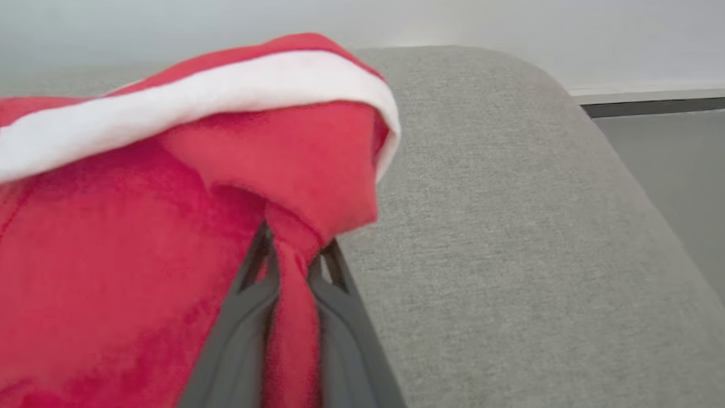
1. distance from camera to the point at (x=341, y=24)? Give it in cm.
48.9 cm
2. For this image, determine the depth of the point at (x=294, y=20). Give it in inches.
18.6 in
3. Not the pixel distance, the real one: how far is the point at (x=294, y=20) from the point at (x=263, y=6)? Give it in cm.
3.9 cm
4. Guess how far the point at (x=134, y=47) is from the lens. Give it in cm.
45.9 cm
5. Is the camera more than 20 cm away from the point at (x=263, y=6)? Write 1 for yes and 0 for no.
1
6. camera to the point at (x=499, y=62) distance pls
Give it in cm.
31.4 cm
